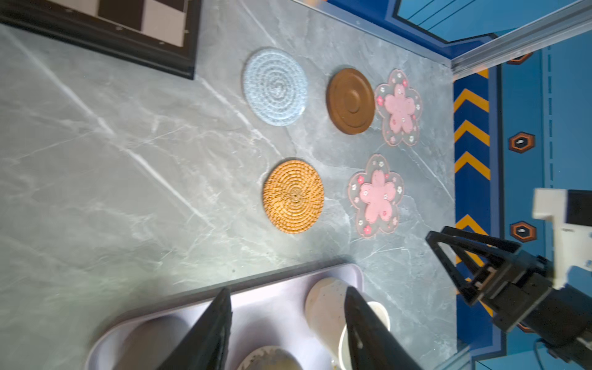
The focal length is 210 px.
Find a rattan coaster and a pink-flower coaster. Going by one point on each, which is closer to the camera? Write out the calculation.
Rattan coaster: pixel (293, 189), depth ≈ 32.4 cm
Pink-flower coaster: pixel (375, 187), depth ≈ 41.0 cm
Compare the depths: 32.4 < 41.0
Answer: rattan coaster
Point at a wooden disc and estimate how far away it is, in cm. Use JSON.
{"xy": [350, 94], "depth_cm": 37.6}
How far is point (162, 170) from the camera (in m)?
0.249
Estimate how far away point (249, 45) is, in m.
0.299
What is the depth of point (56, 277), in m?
0.207
